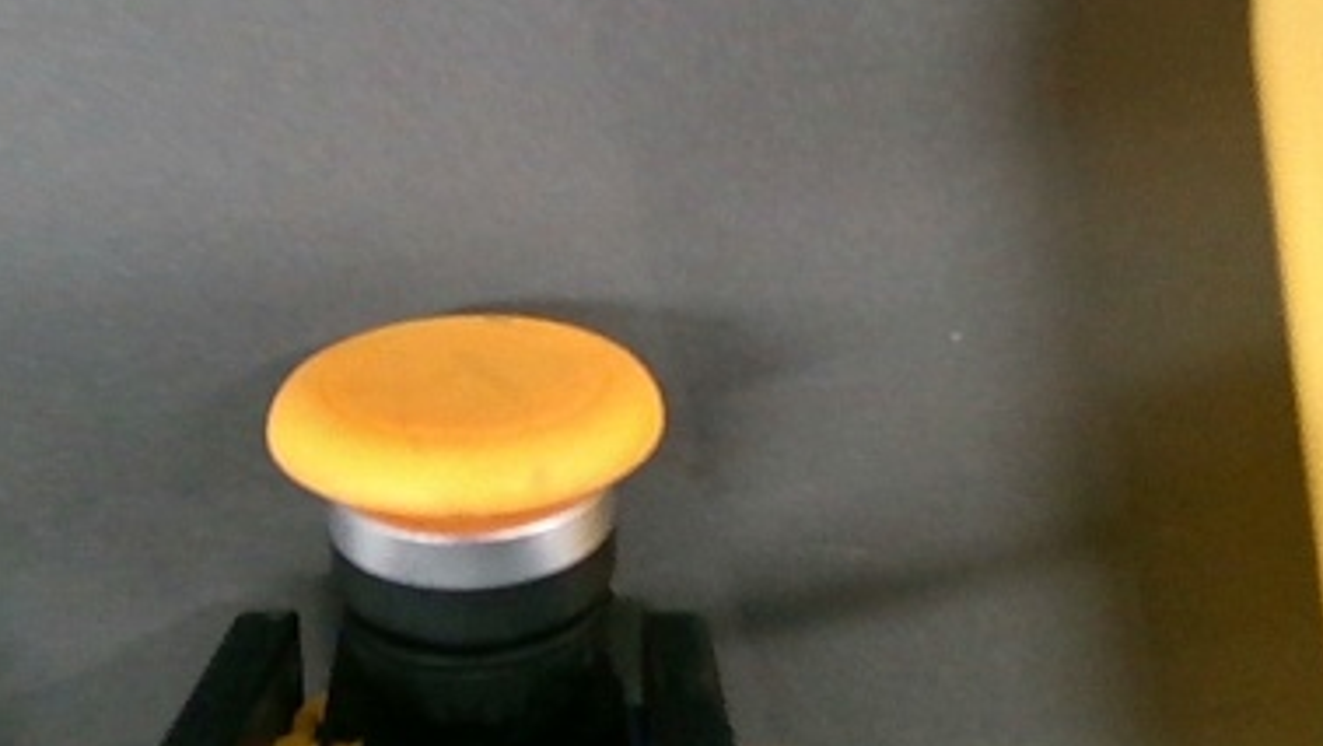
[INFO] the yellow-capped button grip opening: 4.0 centimetres
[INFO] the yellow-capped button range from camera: 13.4 centimetres
